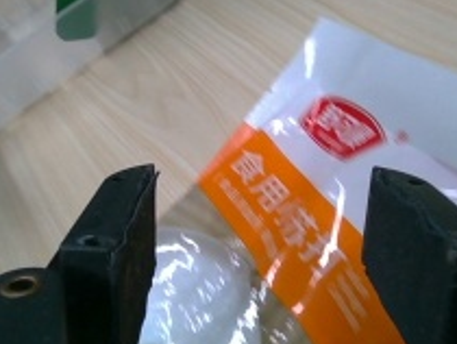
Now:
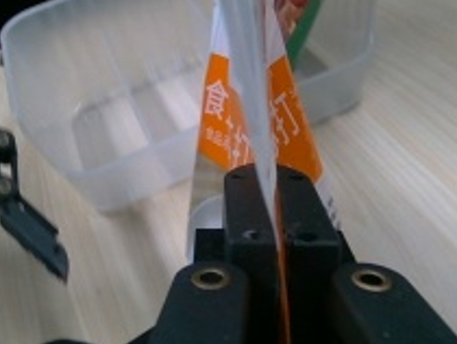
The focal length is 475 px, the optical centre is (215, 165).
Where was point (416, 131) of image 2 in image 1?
[231, 7]
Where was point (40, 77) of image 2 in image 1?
out of view
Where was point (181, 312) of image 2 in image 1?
on the gripper
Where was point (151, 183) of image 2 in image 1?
out of view
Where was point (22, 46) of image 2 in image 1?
out of view
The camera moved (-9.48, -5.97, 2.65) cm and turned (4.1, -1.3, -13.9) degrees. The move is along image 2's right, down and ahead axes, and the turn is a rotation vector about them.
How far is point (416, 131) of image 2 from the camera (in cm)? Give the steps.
Match in image 1: (231, 7)
Lens distortion: small
With the camera's turn undone = (231, 7) rotated by (-4.1, 1.3, 13.9) degrees = (274, 53)
Disparity in x = 274 - 416 = -142 px
Pixels from centre = 274 - 215 = 59 px
Depth = (focal length * move right - pixels from centre * move ahead) / disparity = (475 * (-9.48) - 59 * 2.65) / (-142) = (-4503 - 156.35) / (-142) = -4659.35 / (-142) = 32.8 cm
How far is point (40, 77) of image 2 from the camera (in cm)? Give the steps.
Match in image 1: out of view, so can't triangulate
Estimated depth ≈ 36.0 cm
